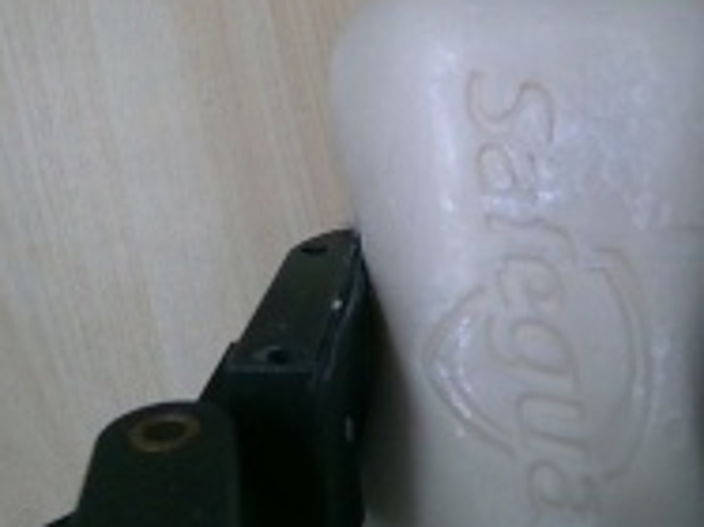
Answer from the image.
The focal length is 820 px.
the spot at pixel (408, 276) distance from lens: 3.0 in
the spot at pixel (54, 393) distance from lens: 7.4 in
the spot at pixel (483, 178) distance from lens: 2.8 in
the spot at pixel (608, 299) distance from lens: 2.8 in
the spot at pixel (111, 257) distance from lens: 7.5 in
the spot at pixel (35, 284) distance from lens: 7.6 in
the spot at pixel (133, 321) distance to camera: 7.4 in
